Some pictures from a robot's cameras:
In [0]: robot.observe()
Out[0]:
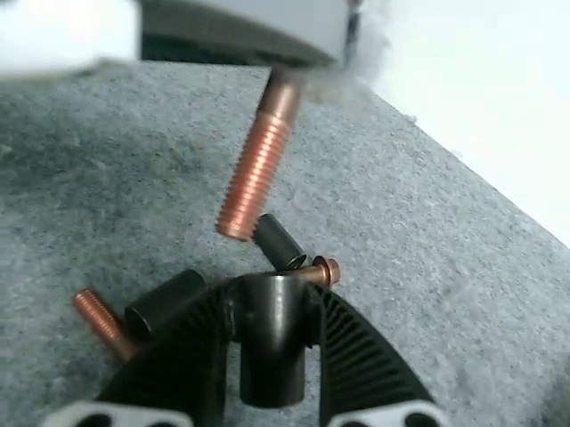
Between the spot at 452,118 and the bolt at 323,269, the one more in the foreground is the bolt at 323,269.
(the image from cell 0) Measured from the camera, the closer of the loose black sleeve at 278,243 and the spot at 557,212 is the loose black sleeve at 278,243.
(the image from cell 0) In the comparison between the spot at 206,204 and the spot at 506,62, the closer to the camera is the spot at 206,204.
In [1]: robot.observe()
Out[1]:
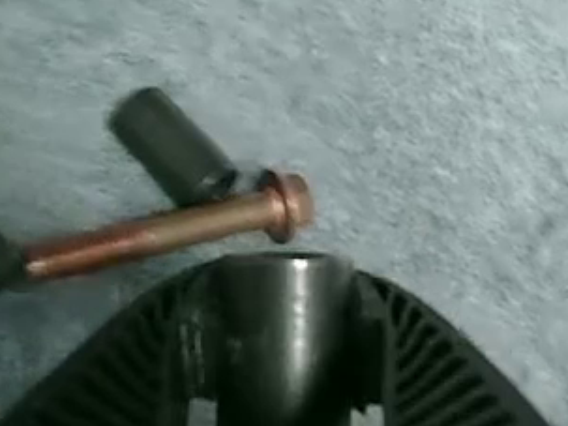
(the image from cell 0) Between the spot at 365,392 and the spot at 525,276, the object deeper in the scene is the spot at 525,276.
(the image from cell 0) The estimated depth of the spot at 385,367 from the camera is 8.9 centimeters.
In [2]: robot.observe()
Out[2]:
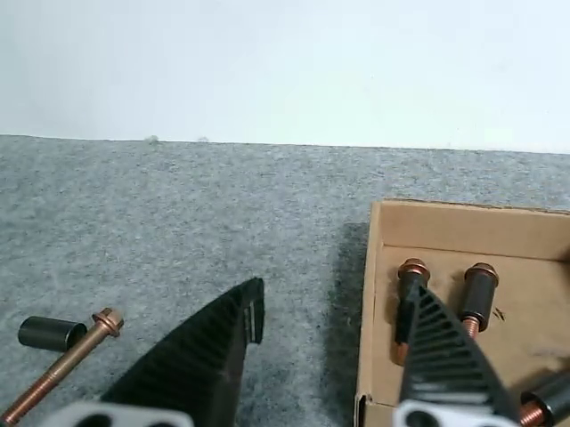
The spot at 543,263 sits 28.4 centimeters from the camera.
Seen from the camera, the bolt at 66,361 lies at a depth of 22.6 centimeters.
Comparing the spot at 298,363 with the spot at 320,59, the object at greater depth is the spot at 320,59.
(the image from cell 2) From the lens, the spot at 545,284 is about 26.8 centimeters away.
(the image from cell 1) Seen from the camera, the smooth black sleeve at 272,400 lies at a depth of 11.8 centimeters.
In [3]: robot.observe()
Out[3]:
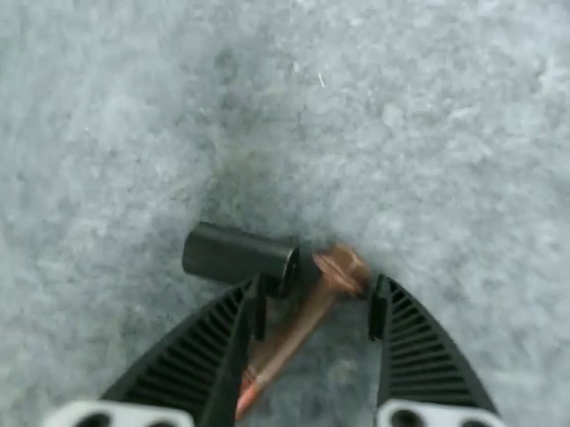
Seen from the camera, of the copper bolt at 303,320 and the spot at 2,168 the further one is the spot at 2,168.
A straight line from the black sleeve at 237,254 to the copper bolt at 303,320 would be 2.8 centimeters long.
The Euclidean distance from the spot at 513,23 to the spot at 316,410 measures 14.3 centimeters.
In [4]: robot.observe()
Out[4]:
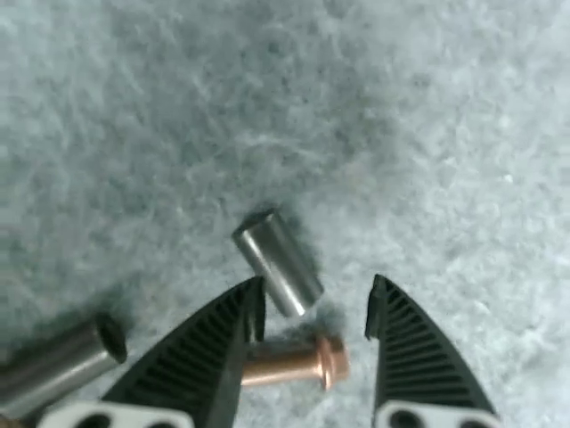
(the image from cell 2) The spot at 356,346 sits 23.5 centimeters from the camera.
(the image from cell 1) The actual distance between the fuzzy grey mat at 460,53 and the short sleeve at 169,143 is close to 14.8 centimeters.
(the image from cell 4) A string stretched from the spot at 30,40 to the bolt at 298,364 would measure 13.6 centimeters.
